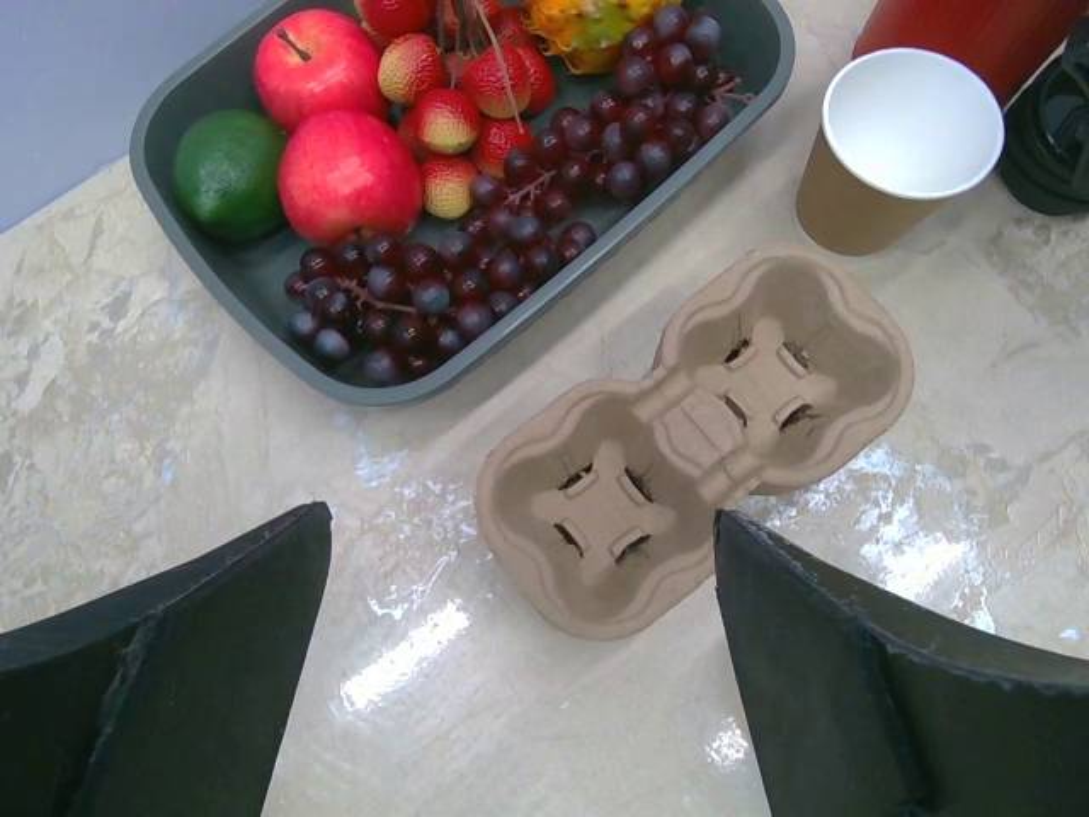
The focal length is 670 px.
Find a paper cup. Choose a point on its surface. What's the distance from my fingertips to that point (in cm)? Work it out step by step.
Where the fingertips would meet: pixel (518, 523), depth ≈ 14.8 cm
Paper cup: pixel (912, 131), depth ≈ 33.2 cm
Ahead = object depth - fingertip depth = 33.2 - 14.8 = 18.4 cm
Right of the fingertips ≈ 18.9 cm
Down from the fingertips ≈ -16.7 cm
Straight-line distance = √(ahead² + right² + down²) = √(18.4² + 18.9² + (-16.7)²) = 31.2 cm
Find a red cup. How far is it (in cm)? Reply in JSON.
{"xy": [1004, 38], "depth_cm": 35.5}
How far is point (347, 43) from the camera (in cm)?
37.7
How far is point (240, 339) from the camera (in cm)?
40.6
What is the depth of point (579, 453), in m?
0.327
